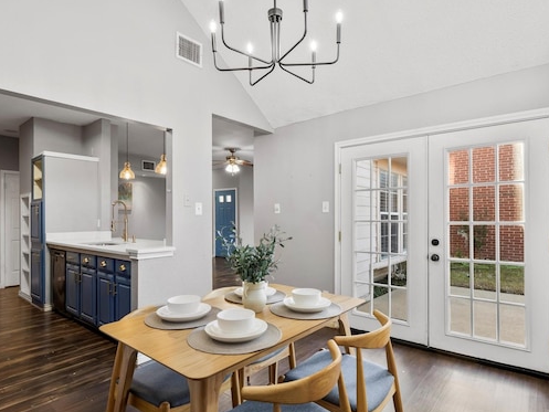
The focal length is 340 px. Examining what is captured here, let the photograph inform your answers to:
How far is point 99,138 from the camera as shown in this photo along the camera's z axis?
483 centimetres

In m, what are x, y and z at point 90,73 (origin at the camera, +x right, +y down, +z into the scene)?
(-1.46, -1.05, 2.71)

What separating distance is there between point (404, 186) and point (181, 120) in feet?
7.42

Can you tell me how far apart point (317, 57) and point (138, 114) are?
5.71 feet

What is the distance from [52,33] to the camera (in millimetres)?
2507

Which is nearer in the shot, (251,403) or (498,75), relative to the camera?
(251,403)

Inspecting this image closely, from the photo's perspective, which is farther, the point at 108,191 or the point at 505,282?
the point at 108,191

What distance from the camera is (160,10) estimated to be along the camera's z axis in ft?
10.4

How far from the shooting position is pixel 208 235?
3563 mm

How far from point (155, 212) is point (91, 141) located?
369 centimetres

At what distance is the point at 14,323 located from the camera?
12.7 feet

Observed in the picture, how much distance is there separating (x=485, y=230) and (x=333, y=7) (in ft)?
7.40

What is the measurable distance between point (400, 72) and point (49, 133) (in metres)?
4.70

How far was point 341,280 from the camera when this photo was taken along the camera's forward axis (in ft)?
12.0

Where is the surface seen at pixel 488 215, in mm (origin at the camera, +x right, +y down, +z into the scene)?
(1783, 83, 2782)

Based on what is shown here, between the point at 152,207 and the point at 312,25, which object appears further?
the point at 152,207

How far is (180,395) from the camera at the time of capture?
4.86 feet

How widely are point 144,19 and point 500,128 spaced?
3195 millimetres

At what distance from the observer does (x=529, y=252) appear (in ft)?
8.51

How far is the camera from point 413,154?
3169mm

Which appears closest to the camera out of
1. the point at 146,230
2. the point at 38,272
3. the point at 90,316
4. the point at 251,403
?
the point at 251,403

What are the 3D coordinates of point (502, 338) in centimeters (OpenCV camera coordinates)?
(185, 108, 270)

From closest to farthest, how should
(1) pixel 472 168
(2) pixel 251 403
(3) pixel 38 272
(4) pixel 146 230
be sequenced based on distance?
1. (2) pixel 251 403
2. (1) pixel 472 168
3. (3) pixel 38 272
4. (4) pixel 146 230
